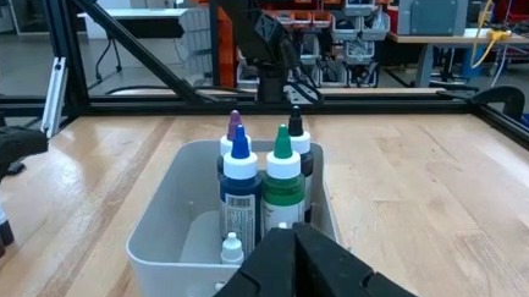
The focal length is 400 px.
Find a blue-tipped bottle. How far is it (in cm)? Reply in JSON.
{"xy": [240, 180], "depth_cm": 31.5}
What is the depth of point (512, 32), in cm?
212.3
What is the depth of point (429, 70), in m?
2.42
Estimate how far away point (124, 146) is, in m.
0.60
